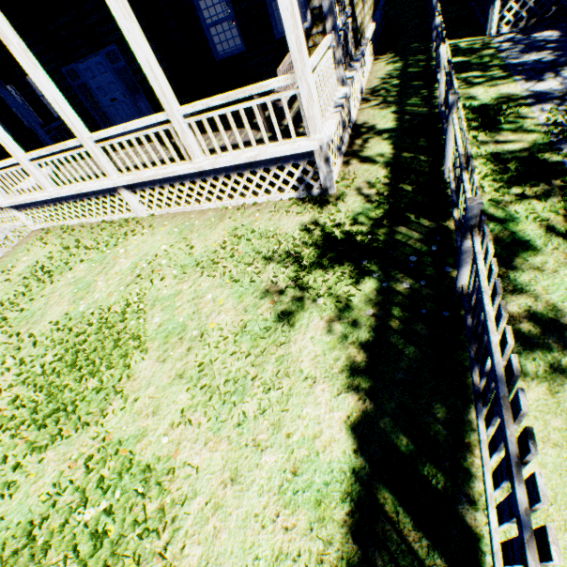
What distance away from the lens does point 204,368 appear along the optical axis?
3.94 m

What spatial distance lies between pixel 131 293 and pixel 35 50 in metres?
9.52

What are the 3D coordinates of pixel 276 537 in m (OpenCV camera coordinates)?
(-0.06, 2.13, 2.55)

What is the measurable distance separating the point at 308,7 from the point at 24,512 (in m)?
11.0

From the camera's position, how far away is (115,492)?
3200mm

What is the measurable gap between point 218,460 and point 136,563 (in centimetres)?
100

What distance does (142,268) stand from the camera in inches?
240

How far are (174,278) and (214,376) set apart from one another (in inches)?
94.0

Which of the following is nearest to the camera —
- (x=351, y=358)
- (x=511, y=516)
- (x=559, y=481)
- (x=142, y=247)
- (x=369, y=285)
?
(x=511, y=516)

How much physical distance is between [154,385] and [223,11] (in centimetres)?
2031

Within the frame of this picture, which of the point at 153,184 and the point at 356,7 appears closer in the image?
the point at 153,184

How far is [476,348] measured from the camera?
271 cm

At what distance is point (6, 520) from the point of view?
3.37 meters

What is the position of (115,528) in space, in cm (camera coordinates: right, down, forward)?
(-165, 240, 297)

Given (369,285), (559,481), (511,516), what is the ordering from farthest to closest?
1. (369,285)
2. (559,481)
3. (511,516)

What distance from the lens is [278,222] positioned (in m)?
5.70

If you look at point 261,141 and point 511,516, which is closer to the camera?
point 511,516

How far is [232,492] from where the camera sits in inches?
113

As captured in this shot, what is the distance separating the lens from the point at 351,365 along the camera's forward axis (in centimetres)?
335

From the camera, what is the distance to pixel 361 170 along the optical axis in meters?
6.04

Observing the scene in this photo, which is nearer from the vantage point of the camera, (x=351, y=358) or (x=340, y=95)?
(x=351, y=358)

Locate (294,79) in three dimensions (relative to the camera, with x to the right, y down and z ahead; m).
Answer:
(0.16, -3.07, 4.47)

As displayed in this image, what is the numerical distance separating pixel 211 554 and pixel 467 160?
14.8 feet
